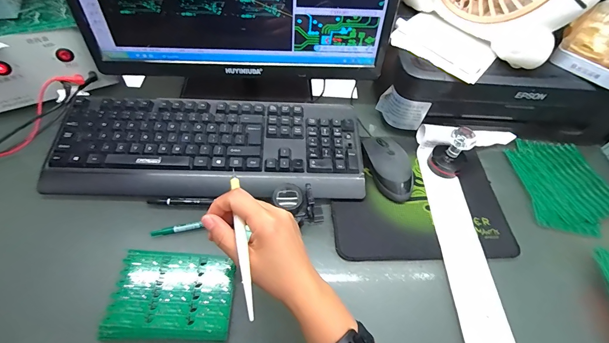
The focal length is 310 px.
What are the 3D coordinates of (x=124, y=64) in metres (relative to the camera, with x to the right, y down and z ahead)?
(-0.280, -0.166, 0.485)

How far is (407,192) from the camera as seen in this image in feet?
1.46

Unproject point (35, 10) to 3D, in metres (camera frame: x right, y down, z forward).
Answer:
(-0.407, -0.244, 0.471)

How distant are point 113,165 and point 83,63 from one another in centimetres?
20.9

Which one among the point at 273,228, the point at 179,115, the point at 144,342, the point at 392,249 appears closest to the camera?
the point at 273,228

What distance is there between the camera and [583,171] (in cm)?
51.2

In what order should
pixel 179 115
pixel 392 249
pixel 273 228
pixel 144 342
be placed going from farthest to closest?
pixel 179 115, pixel 392 249, pixel 144 342, pixel 273 228

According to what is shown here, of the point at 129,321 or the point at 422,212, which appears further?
the point at 422,212

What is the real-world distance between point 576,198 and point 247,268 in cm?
51.3

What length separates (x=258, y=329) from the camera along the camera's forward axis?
1.133 feet

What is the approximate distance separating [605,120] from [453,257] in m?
0.37

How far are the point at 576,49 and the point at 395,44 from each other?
0.840 feet

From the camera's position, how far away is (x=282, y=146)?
45.9cm

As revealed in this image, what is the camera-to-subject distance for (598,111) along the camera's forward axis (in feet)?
1.59

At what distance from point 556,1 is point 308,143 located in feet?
1.16

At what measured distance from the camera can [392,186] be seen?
1.465 feet

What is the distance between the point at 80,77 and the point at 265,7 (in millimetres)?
334

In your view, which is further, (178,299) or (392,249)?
(392,249)

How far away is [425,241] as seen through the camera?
16.67 inches

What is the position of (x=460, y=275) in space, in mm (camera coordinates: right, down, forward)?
(198, 131, 394)

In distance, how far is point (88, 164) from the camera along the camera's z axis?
16.69 inches

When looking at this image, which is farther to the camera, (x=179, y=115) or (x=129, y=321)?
(x=179, y=115)

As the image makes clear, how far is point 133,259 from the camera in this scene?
371mm
